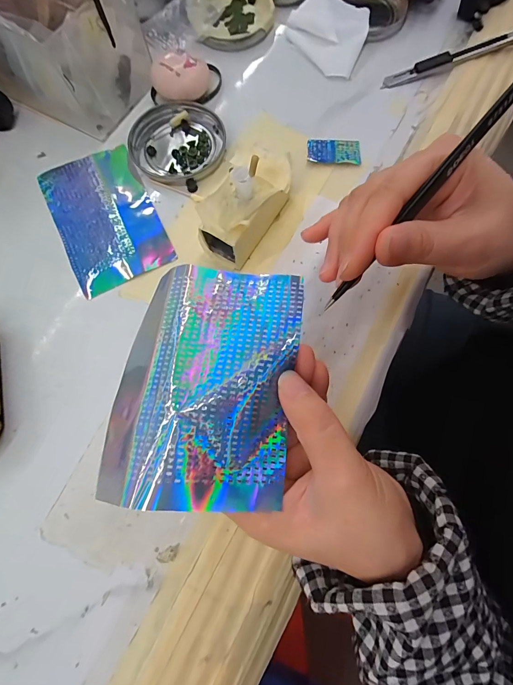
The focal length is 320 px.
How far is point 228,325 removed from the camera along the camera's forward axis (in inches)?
6.54

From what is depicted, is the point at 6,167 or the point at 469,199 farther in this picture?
the point at 6,167

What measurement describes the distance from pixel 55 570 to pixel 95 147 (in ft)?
1.05

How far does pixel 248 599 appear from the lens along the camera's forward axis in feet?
0.59

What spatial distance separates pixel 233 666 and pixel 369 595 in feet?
0.33

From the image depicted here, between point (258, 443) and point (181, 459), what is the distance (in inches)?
1.45

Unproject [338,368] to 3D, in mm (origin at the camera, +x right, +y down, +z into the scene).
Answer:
(59, 20, 218)

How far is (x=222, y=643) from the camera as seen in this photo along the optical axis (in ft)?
0.57

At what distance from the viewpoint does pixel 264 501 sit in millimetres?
149

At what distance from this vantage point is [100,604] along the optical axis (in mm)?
193

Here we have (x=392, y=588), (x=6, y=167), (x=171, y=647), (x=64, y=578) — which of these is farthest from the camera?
(x=6, y=167)

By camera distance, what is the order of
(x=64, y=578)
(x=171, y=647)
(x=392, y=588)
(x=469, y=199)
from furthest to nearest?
(x=64, y=578), (x=171, y=647), (x=469, y=199), (x=392, y=588)

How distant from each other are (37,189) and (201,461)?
0.905ft

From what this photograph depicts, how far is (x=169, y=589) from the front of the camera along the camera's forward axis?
0.19 meters

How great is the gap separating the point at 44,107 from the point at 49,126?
18 mm

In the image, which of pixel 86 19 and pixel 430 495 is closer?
pixel 430 495

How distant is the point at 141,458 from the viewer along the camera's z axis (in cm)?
14.9

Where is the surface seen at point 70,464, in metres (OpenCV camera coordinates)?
(-0.121, 0.082, 0.219)

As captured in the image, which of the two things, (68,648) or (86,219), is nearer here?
(68,648)

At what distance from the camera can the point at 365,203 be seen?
0.16m

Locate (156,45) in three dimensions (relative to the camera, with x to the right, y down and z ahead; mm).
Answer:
(-86, -262, 305)

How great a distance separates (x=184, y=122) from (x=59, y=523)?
322 mm

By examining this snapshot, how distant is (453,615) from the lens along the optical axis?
0.451 ft
